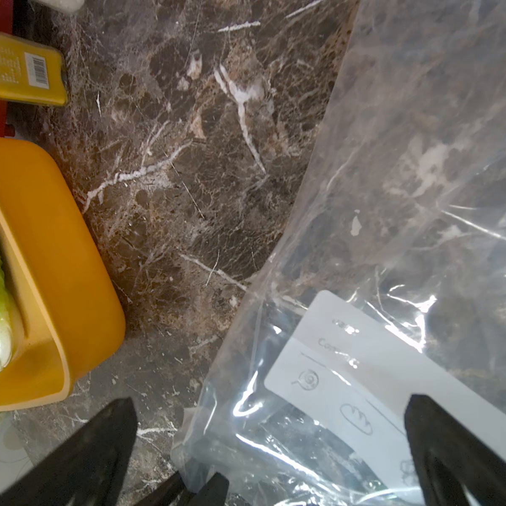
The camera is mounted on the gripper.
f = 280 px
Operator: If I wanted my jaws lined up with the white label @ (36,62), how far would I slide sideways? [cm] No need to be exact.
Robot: Just about 19 cm left.
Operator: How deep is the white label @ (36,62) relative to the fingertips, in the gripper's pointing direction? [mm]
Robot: Looks like 205 mm.
